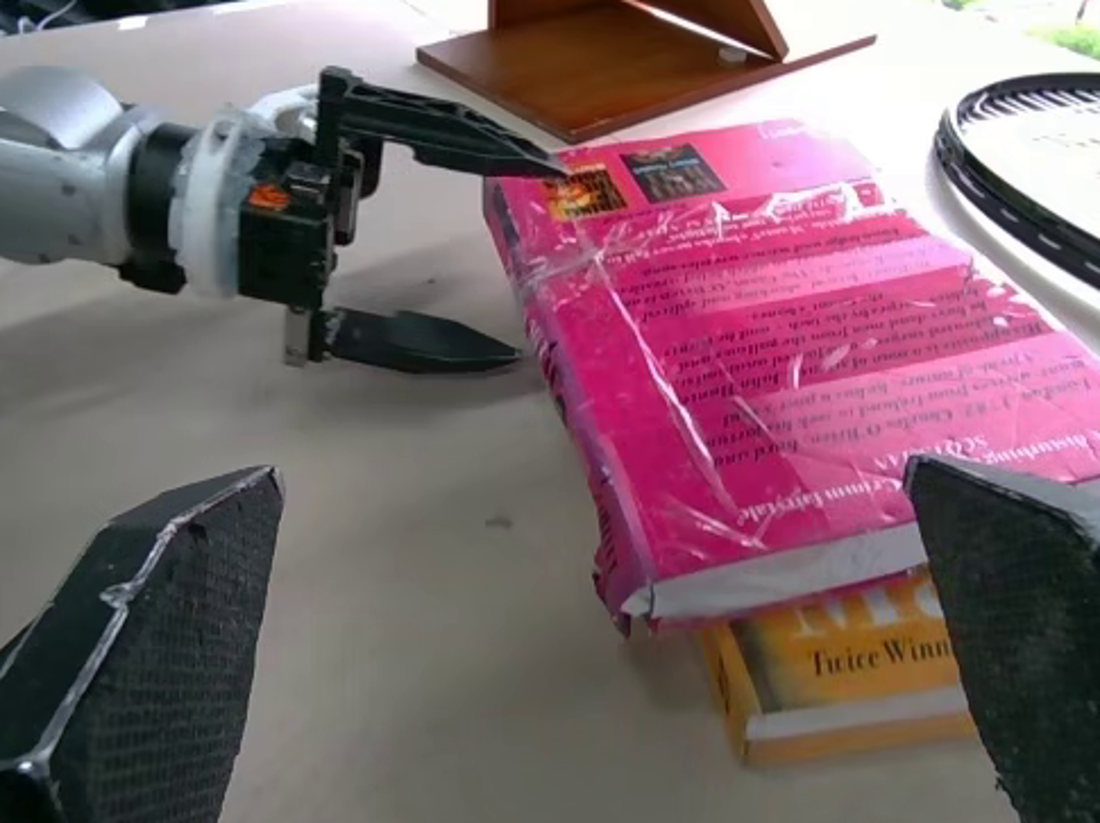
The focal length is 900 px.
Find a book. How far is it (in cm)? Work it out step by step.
Position in the image: (842, 674)
Endpoints: (814, 601), (855, 752)
Span in pixels = sqrt((855 - 814)^2 + (752 - 601)^2) = 156 px
Actual span ≈ 3.9 cm
Depth = focal length * actual span / span in pixels = 900 * 3.9 / 156 = 22.5 cm
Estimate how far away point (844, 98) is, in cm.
55.7
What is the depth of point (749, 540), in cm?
22.7
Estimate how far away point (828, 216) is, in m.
0.340
